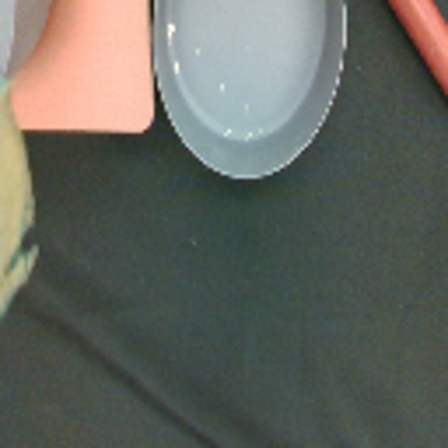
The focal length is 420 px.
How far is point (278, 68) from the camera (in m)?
0.312
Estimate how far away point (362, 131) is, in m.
0.316
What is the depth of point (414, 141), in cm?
31.9
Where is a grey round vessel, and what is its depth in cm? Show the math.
Position in the image: (246, 78)
Endpoints: (159, 89), (334, 89)
Apparent size = 334 - 159 = 175 px
Physical size: about 12.1 cm
Depth = focal length * physical size / apparent size = 420 * 12.1 / 175 = 29.0 cm
